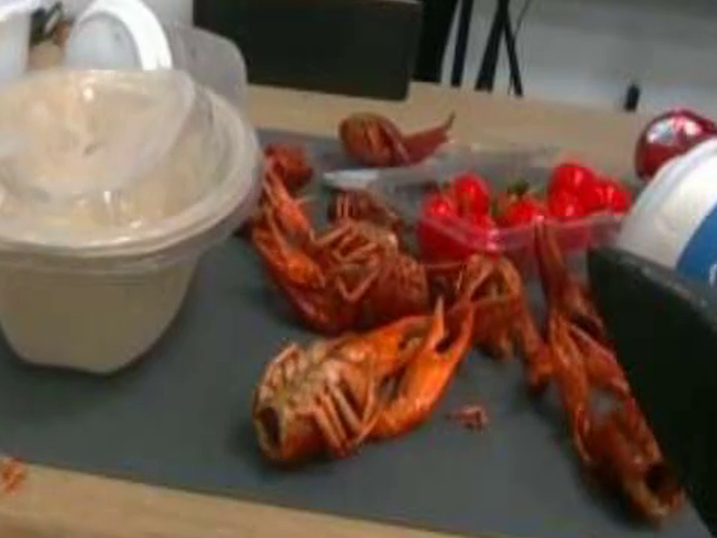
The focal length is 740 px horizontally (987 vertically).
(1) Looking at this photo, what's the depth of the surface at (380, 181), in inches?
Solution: 20.5 in.
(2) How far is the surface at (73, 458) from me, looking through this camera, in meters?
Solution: 0.260 m.
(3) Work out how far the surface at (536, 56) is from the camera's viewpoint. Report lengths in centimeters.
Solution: 271.2 cm.
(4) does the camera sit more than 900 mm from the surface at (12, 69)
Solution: Nope.
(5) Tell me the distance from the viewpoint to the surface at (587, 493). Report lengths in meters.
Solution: 0.308 m.
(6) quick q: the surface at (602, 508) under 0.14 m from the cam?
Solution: Nope.
